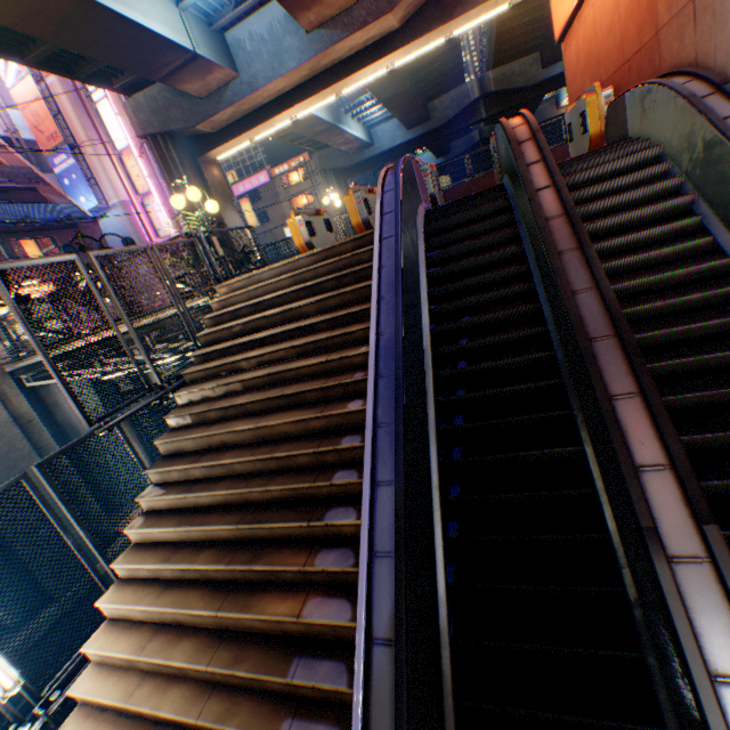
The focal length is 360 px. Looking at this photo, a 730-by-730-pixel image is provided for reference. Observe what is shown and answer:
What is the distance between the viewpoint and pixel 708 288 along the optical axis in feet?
13.2

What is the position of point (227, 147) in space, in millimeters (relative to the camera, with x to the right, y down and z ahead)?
(-6837, -10809, 18156)

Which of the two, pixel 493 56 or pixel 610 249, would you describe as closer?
pixel 610 249

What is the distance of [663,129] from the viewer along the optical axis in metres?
4.97

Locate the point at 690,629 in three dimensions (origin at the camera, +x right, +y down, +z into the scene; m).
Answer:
(1.79, 1.46, 2.01)

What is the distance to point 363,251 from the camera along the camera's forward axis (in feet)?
20.4

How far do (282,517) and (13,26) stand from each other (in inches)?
557

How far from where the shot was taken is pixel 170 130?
16.7 meters

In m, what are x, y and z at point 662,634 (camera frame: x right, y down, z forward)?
(1.87, 1.70, 2.30)

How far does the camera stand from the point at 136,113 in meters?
16.8

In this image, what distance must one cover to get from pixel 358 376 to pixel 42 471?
4.16 meters

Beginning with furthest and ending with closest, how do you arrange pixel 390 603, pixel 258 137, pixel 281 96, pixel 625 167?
pixel 258 137, pixel 281 96, pixel 625 167, pixel 390 603

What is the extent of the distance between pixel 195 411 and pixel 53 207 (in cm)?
2818

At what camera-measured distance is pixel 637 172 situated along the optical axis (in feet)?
16.7

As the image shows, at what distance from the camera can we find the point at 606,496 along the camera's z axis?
3.19 meters

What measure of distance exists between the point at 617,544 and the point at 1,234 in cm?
3158

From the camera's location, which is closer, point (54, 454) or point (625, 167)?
point (54, 454)

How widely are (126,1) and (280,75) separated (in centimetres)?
560

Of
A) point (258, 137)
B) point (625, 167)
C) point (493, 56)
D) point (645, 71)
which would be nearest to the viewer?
point (625, 167)

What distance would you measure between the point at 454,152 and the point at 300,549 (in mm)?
62957

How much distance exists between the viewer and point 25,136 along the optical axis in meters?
28.1

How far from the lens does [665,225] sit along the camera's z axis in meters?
4.58

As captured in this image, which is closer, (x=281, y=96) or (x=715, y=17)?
(x=715, y=17)
